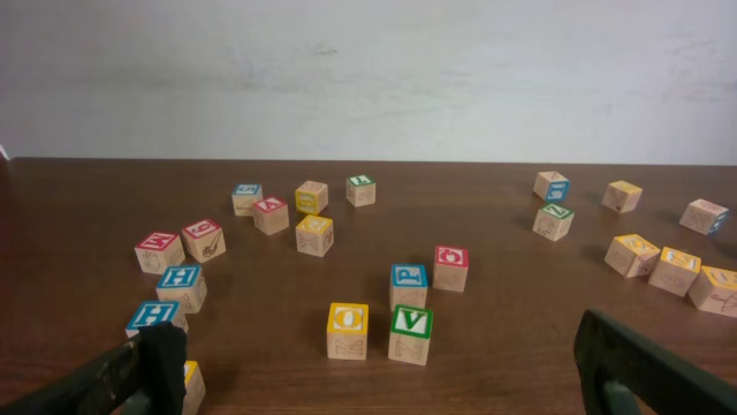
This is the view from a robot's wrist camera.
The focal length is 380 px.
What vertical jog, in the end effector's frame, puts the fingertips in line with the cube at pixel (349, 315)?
12.9 centimeters down

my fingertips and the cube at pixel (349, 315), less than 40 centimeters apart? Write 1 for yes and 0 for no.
1

